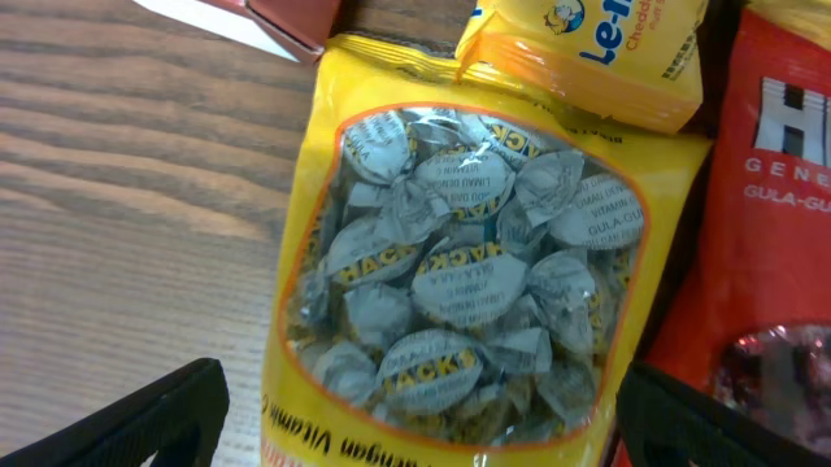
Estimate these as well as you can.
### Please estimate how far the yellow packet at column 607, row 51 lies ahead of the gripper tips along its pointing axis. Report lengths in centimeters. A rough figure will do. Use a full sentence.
The approach-axis offset between the TCP and the yellow packet at column 607, row 51 is 4 centimeters.

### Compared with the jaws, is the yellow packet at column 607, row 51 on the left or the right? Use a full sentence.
Relative to the end effector, the yellow packet at column 607, row 51 falls on the right.

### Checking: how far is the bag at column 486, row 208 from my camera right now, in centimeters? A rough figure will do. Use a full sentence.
The bag at column 486, row 208 has a depth from the camera of 10 centimeters.

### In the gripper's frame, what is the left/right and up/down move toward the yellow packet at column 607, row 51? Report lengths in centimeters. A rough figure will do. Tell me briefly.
You'd move 5 centimeters right and 7 centimeters up.

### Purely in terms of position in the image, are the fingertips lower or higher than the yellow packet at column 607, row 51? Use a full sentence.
The fingertips are lower in the image.

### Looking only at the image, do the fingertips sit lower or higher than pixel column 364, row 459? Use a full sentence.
The fingertips are higher in the image.

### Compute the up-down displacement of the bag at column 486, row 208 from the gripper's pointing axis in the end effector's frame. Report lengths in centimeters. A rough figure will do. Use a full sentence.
Viewed through the wrist-mounted camera, the bag at column 486, row 208 is displaced vertically from the gripper's boresight by 3 centimeters up.

